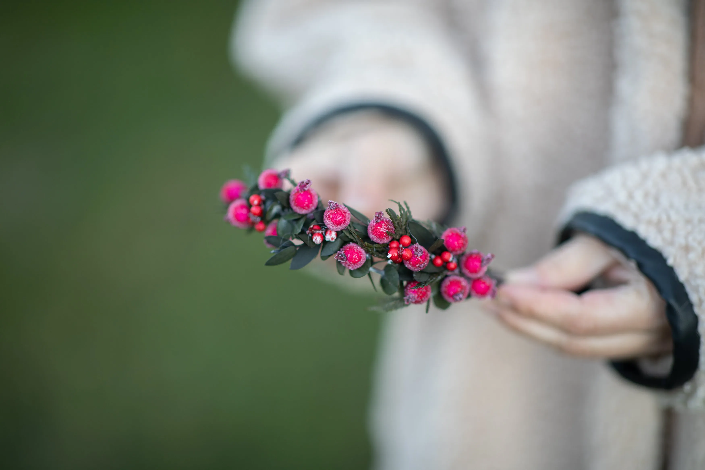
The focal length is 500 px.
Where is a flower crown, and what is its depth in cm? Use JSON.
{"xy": [360, 242], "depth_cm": 25.3}
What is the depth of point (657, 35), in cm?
33.7
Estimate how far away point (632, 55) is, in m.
0.35
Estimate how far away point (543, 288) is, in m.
0.32
